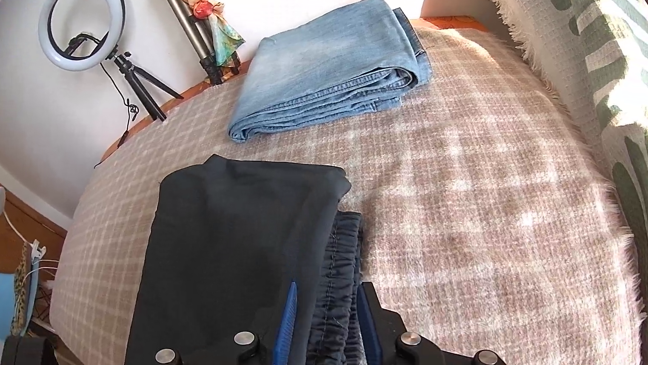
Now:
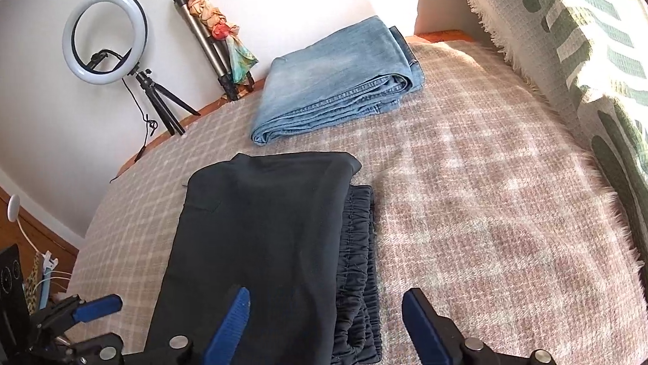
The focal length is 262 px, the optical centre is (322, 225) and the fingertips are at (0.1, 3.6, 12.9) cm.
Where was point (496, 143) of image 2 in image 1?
[511, 162]
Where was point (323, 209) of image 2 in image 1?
[303, 246]
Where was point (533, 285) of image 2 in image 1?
[532, 343]
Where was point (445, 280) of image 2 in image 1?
[437, 333]
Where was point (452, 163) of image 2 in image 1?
[459, 186]
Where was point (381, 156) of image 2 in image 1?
[375, 169]
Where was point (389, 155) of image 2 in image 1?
[385, 168]
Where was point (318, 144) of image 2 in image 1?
[303, 145]
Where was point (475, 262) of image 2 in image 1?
[473, 314]
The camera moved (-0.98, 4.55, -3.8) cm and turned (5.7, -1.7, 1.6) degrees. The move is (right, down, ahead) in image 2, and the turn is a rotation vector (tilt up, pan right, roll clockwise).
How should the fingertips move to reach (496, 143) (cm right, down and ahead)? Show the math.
In image 1: (511, 162)
Lens distortion: too large to triangulate
Depth ≈ 22.9 cm
Right of the camera ≈ 19.0 cm
Down from the camera ≈ -8.9 cm
From the fingertips = (right, down, depth) - fingertips = (19.0, -8.9, 22.9) - (0.1, 3.6, 12.9) = (18.9, -12.5, 10.0) cm
If I closed now, would that point be between the fingertips? no
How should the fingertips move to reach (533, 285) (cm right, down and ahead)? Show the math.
In image 1: (532, 343)
Lens distortion: too large to triangulate
Depth ≈ 14.9 cm
Right of the camera ≈ 16.3 cm
Down from the camera ≈ 4.6 cm
From the fingertips = (right, down, depth) - fingertips = (16.3, 4.6, 14.9) - (0.1, 3.6, 12.9) = (16.2, 1.0, 2.0) cm
If I closed now, would that point be between the fingertips? no
